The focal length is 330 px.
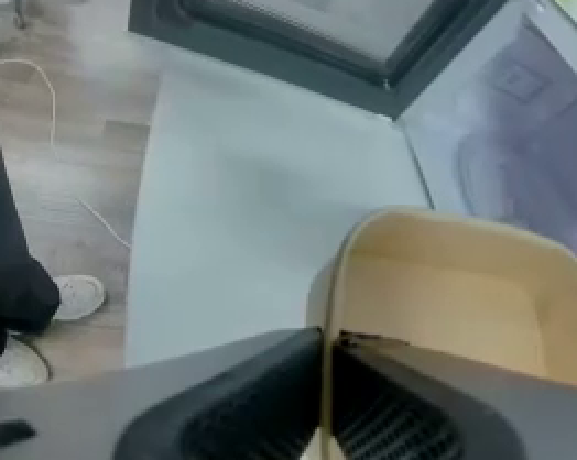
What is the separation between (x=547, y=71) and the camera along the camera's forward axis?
0.342m

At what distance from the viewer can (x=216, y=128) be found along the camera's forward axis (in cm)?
31.0

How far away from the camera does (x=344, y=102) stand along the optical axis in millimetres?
385

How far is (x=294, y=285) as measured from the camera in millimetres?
284

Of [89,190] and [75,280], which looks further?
[89,190]

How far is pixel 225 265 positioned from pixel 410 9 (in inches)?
12.22

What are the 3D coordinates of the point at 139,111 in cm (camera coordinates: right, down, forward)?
(-59.6, -44.7, 121.0)

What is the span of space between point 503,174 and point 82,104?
1383 millimetres

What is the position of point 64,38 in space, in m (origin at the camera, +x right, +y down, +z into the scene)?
(-1.014, -0.787, 1.179)

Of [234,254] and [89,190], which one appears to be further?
[89,190]

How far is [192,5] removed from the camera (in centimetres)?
28.7

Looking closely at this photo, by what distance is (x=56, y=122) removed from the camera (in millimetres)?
1076

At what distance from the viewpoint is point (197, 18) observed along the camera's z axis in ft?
0.965

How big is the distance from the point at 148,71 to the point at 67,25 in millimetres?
482

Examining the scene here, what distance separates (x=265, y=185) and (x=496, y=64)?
1.122 feet

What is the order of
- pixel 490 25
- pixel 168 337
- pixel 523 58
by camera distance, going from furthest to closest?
pixel 523 58, pixel 490 25, pixel 168 337

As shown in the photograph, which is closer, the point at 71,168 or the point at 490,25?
the point at 490,25

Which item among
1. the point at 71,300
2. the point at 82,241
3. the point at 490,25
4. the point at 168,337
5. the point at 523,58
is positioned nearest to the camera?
the point at 168,337

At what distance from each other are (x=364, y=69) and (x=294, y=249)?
0.229 meters

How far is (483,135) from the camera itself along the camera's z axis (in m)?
0.439

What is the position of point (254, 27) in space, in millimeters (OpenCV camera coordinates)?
(-41, -212, 311)

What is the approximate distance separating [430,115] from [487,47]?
0.118m

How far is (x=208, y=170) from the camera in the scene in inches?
11.48
